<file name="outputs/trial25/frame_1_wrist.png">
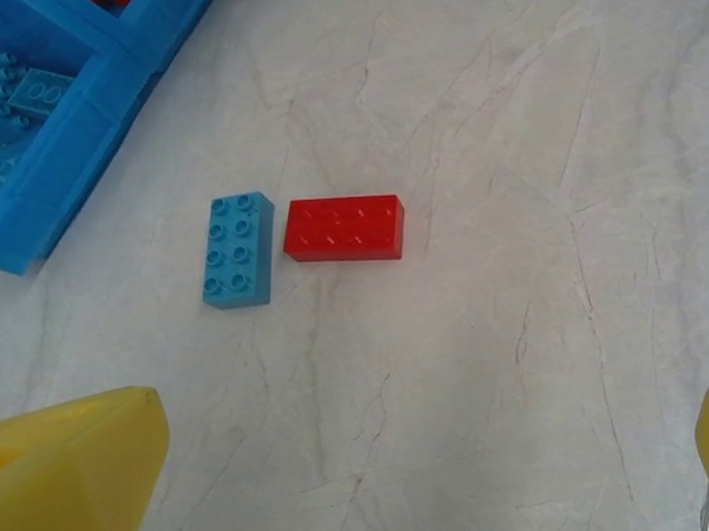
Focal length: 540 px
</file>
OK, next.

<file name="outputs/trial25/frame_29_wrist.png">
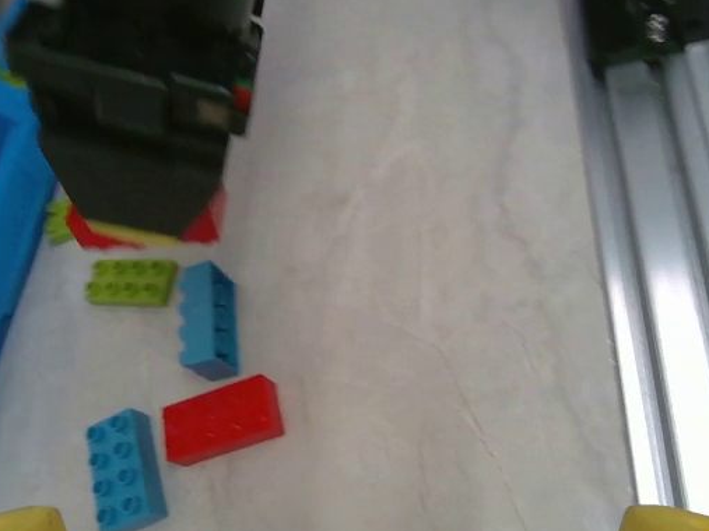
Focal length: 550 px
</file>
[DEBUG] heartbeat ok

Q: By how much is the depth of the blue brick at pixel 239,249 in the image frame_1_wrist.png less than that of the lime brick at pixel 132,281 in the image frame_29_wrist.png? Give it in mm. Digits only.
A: 62
